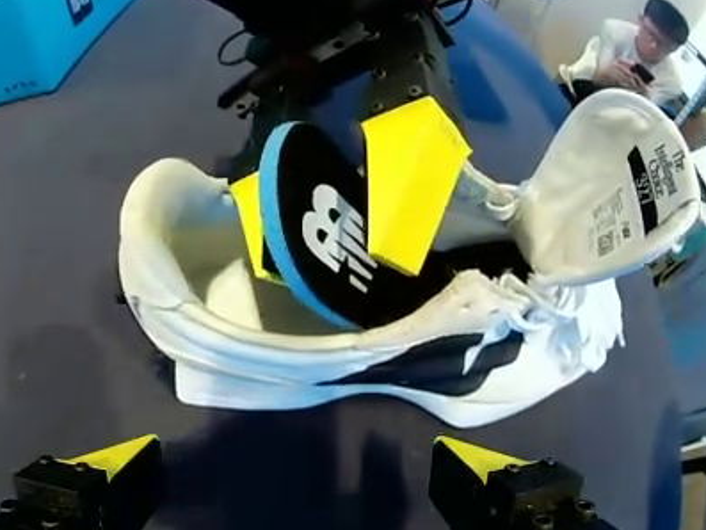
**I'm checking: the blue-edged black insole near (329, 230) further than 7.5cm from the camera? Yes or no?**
yes

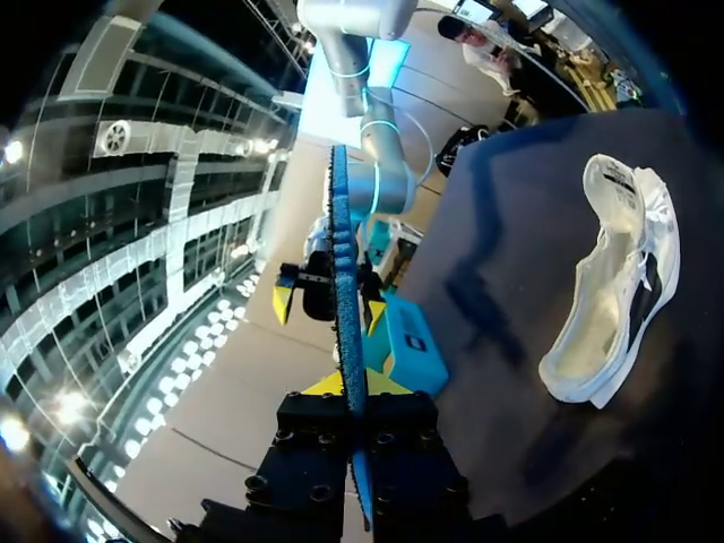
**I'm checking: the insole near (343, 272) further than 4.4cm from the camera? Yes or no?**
yes

